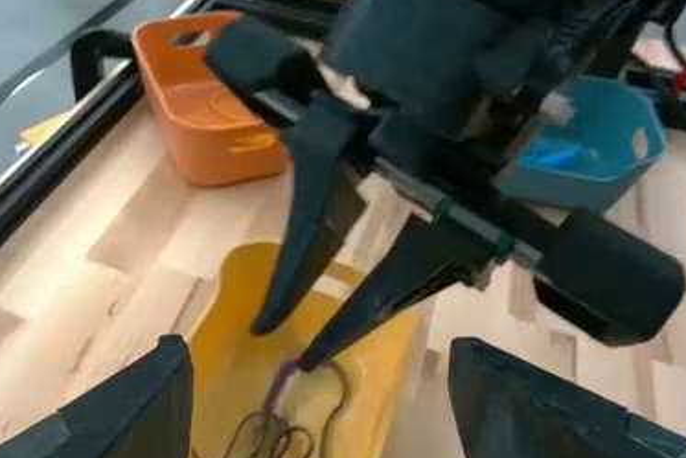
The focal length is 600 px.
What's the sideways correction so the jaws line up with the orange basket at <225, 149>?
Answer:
Left: 4 centimeters.
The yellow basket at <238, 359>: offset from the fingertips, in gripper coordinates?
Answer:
Left: 3 centimeters, then down: 11 centimeters, then forward: 19 centimeters.
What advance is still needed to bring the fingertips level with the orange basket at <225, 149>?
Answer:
30 centimeters.
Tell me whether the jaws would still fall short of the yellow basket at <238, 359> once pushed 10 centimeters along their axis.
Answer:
Yes.
